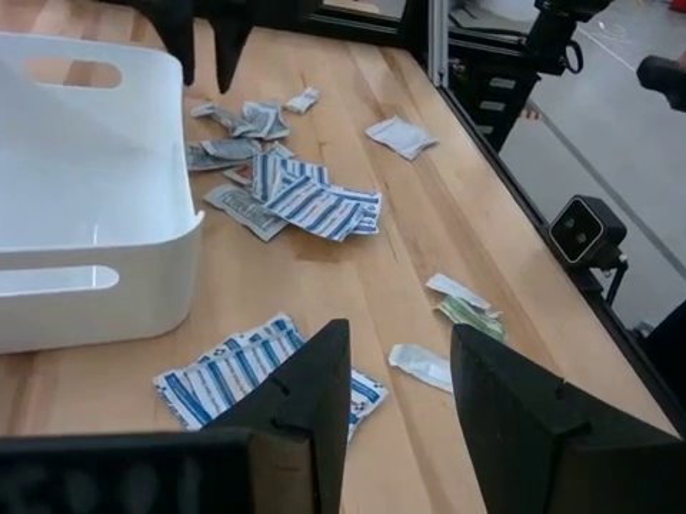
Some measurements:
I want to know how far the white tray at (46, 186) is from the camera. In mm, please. roughly 320 mm
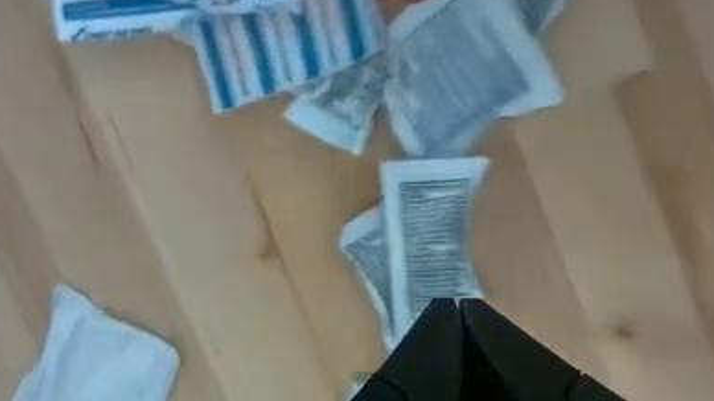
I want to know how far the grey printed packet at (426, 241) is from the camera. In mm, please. roughly 188 mm
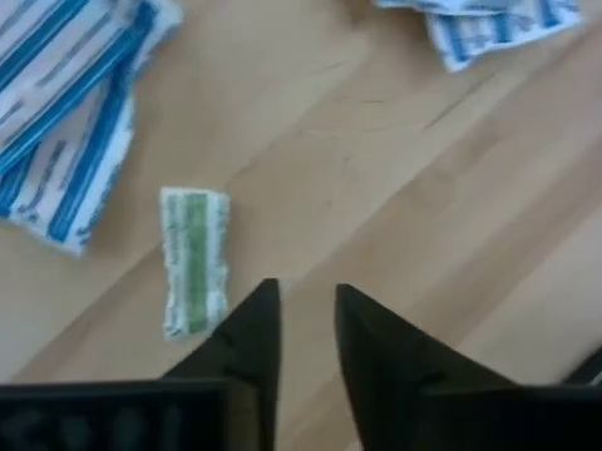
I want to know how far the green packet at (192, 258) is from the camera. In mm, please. roughly 139 mm
